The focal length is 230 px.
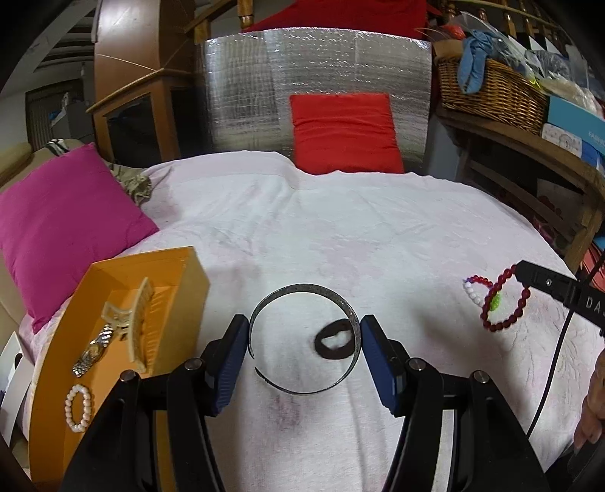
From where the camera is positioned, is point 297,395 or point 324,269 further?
point 324,269

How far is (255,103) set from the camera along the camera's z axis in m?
0.809

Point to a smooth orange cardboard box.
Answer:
(48, 397)

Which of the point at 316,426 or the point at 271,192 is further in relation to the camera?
the point at 271,192

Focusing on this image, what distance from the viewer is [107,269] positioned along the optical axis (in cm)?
26.0

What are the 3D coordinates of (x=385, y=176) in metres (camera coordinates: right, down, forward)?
(0.246, -0.244, 0.618)

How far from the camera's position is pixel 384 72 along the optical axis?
0.687 meters

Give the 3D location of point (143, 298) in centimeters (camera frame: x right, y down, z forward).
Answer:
(-20.3, 5.0, 24.4)

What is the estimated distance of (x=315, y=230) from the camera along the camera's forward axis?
15.23 inches

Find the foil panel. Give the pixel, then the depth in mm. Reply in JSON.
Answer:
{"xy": [317, 86], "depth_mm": 761}

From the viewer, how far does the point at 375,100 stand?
0.744 metres

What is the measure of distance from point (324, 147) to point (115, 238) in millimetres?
688

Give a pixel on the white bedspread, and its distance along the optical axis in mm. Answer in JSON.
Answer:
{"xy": [378, 234], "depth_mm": 364}

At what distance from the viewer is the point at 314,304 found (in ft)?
0.872

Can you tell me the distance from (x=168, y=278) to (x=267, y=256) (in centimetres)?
14.7

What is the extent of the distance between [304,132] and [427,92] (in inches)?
23.54

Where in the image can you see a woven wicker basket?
[491,91]

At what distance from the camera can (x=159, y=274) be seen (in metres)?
0.272

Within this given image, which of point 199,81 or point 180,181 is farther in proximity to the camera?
point 199,81

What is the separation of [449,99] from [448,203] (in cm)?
49.3

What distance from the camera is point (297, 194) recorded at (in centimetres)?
52.9
